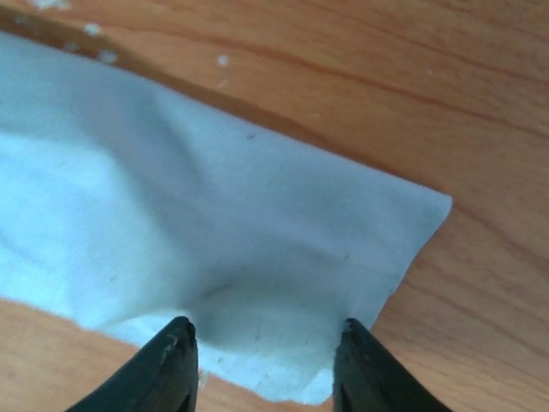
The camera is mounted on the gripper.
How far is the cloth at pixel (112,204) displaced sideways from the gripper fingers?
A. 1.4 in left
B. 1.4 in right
A. 1.4 in left

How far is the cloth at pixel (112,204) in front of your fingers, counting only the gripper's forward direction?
0.3 in

